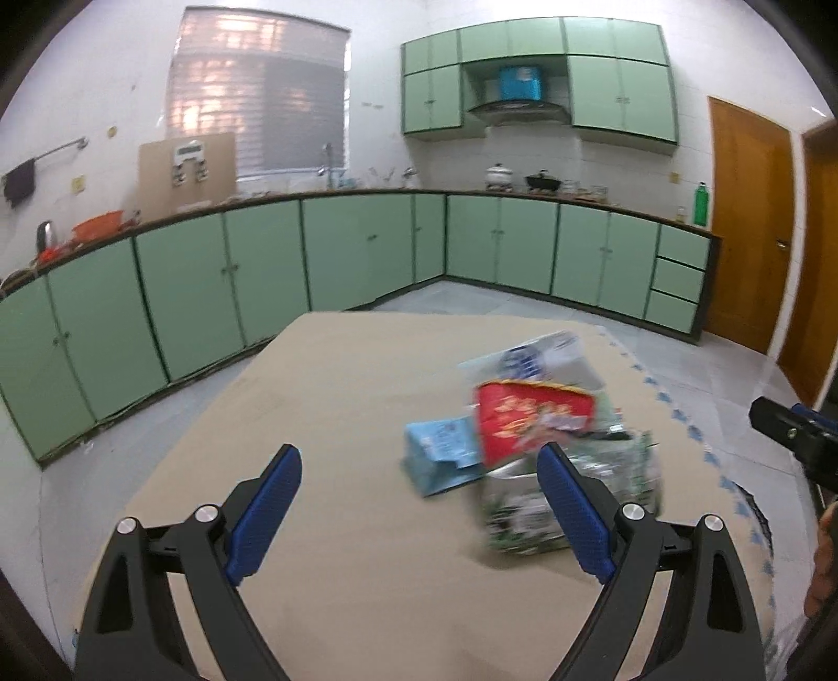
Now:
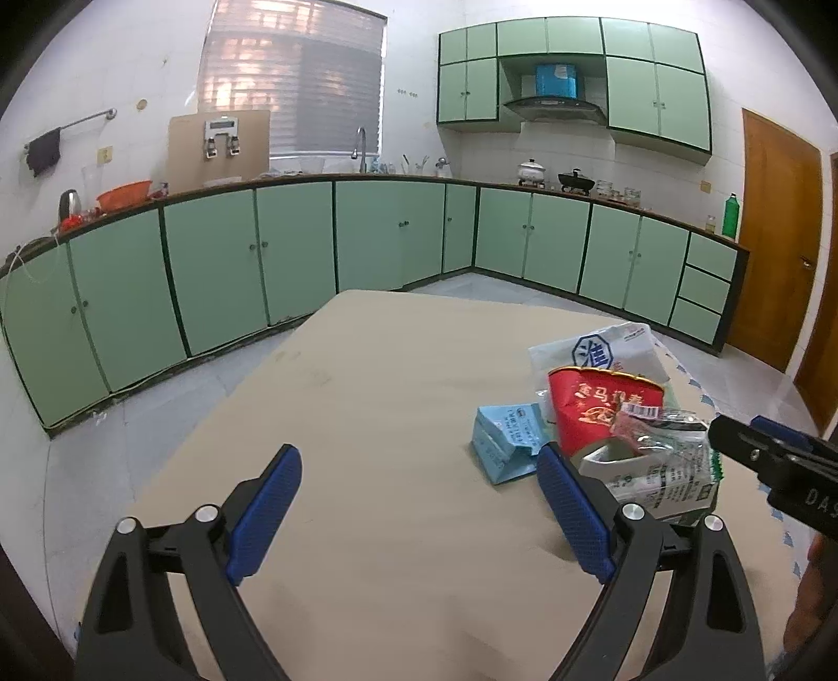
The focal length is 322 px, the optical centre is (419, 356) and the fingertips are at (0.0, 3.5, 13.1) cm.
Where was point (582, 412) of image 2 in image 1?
[502, 426]
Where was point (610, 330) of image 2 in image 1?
[541, 340]
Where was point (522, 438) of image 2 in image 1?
[452, 451]
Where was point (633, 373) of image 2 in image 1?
[562, 382]
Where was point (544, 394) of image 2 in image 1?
[473, 408]
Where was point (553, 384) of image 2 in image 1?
[475, 400]
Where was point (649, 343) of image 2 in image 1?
[580, 350]
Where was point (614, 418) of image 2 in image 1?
[529, 431]
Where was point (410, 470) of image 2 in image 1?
[347, 485]
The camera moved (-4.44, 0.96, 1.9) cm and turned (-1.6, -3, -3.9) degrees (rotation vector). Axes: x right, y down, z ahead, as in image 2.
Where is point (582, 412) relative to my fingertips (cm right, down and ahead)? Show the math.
Match in image 1: (502, 426)
Lens distortion: too large to triangulate
Estimated depth ≈ 19.0 cm
Right of the camera ≈ 10.7 cm
Down from the camera ≈ 3.7 cm
From the fingertips = (right, down, depth) − fingertips = (10.7, 3.7, 19.0) − (0.0, 3.5, 13.1) = (10.7, 0.2, 5.9) cm
Between the fingers? no
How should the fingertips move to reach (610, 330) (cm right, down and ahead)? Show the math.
Match in image 1: (541, 340)
Lens distortion: too large to triangulate
Estimated depth ≈ 24.6 cm
Right of the camera ≈ 16.7 cm
Down from the camera ≈ -2.3 cm
From the fingertips = (right, down, depth) − fingertips = (16.7, -2.3, 24.6) − (0.0, 3.5, 13.1) = (16.7, -5.8, 11.5) cm
Between the fingers? no
